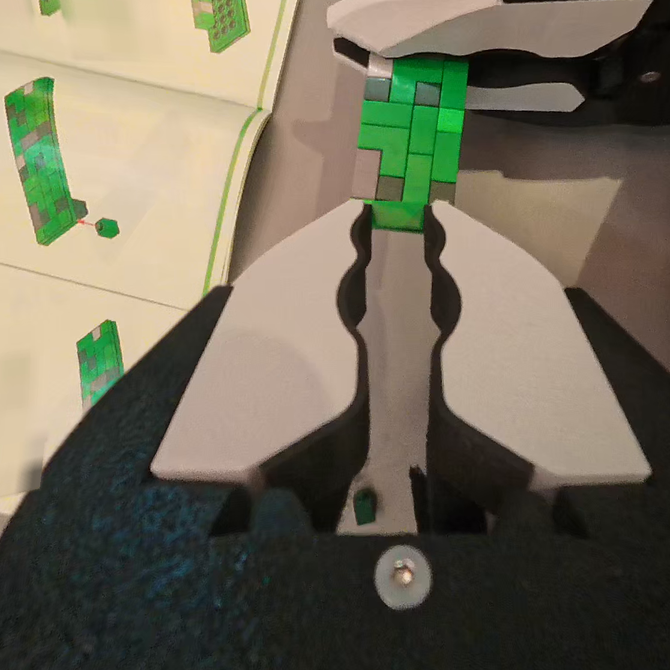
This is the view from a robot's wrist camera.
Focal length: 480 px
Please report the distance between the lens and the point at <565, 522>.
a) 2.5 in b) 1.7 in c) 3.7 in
a) 2.5 in
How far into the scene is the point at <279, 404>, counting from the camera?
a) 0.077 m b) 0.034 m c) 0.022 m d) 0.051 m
a) 0.077 m
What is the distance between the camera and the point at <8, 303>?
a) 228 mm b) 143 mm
a) 228 mm
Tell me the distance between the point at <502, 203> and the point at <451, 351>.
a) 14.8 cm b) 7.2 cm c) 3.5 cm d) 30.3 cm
a) 14.8 cm
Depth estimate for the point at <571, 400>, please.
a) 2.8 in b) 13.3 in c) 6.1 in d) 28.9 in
a) 2.8 in
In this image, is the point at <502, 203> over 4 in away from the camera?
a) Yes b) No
a) Yes
